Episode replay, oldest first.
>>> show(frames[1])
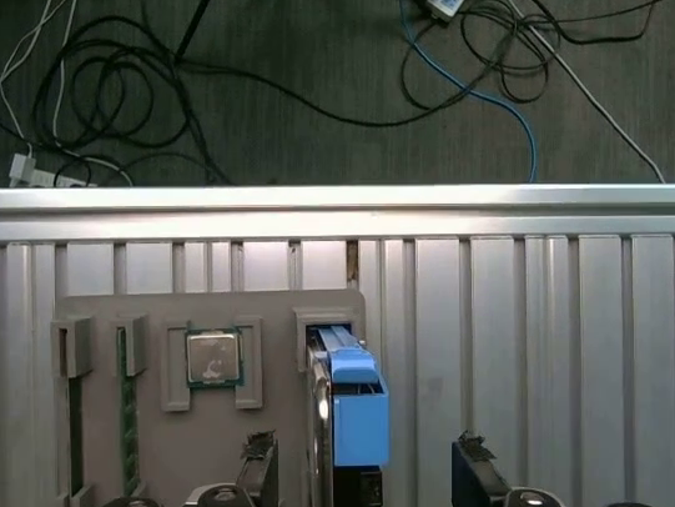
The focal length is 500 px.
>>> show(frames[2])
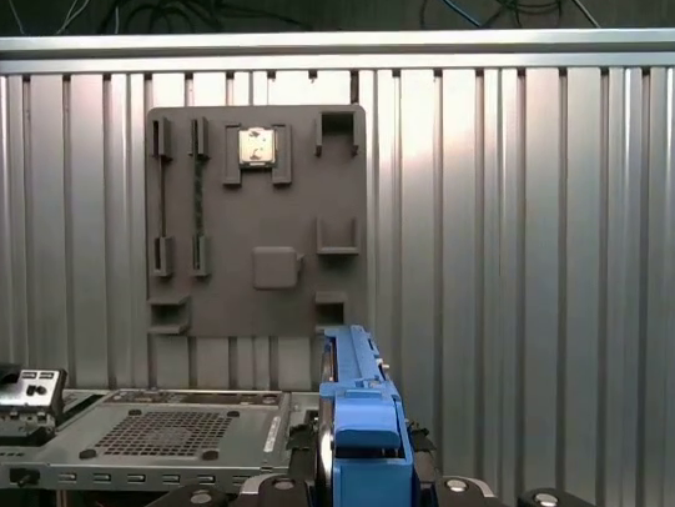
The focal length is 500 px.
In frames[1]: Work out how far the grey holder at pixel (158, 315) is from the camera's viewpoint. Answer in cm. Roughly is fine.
about 32 centimetres
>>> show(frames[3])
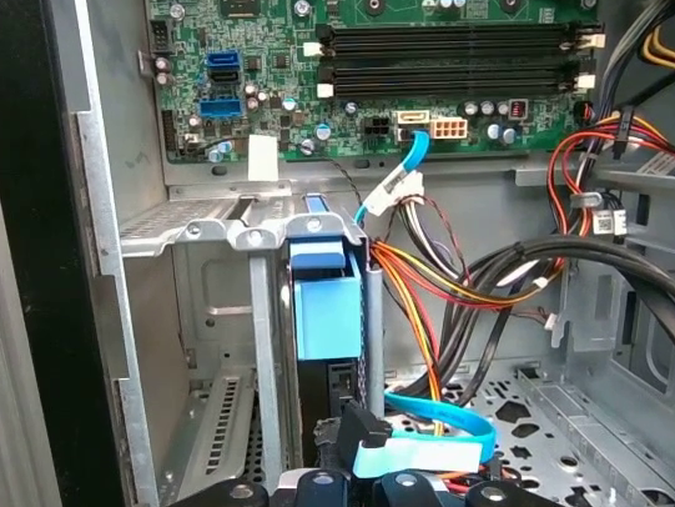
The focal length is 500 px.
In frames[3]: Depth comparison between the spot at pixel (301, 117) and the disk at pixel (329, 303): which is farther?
the spot at pixel (301, 117)
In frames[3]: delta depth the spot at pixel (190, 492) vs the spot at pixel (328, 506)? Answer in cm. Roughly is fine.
about 11 centimetres
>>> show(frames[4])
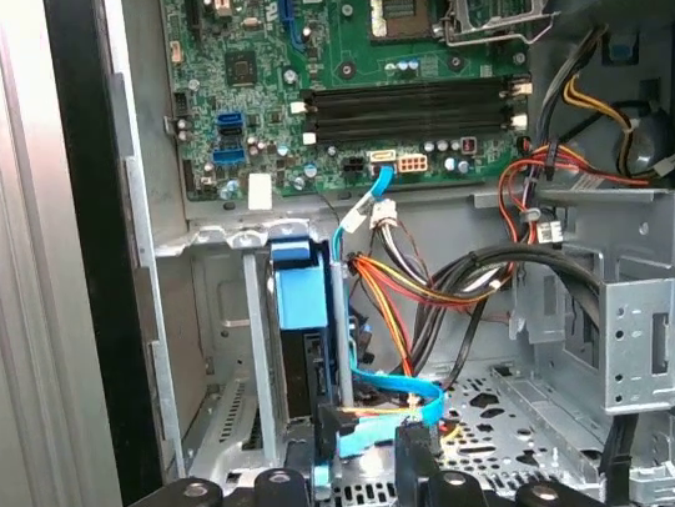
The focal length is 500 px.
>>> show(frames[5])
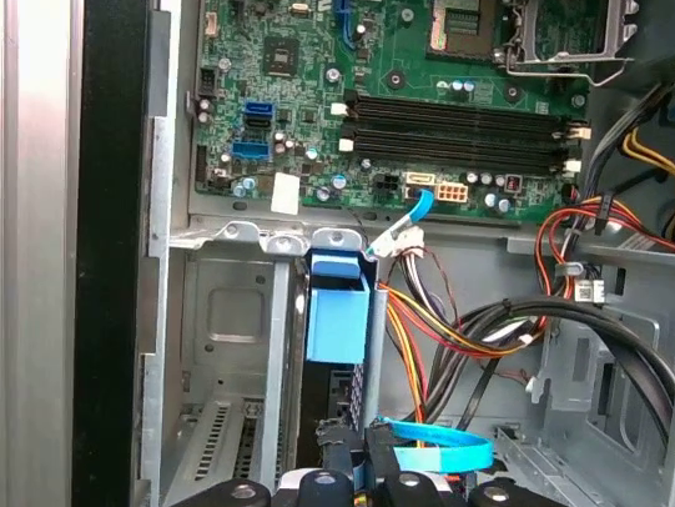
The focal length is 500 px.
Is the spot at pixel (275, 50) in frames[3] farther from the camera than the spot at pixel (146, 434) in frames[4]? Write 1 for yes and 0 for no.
1
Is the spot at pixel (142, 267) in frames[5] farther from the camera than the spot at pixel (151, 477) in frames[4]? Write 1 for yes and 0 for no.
0
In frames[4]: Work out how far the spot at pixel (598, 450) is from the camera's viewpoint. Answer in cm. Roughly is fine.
about 28 centimetres
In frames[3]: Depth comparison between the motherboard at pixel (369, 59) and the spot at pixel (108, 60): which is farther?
the motherboard at pixel (369, 59)
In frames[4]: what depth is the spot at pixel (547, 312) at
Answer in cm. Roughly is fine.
about 33 centimetres
